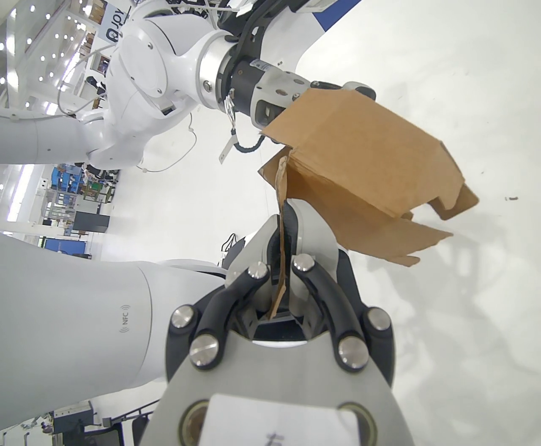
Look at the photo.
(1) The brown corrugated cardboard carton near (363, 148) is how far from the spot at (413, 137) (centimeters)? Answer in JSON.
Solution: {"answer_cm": 3.9}
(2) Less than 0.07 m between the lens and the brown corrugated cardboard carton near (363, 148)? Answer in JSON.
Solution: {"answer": false}
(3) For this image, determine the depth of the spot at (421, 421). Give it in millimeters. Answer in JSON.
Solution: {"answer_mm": 232}
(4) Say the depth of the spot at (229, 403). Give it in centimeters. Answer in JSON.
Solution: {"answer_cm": 4.8}
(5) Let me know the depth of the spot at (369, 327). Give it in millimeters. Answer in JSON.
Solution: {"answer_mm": 68}
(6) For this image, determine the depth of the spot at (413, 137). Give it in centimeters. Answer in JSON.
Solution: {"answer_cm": 13.5}
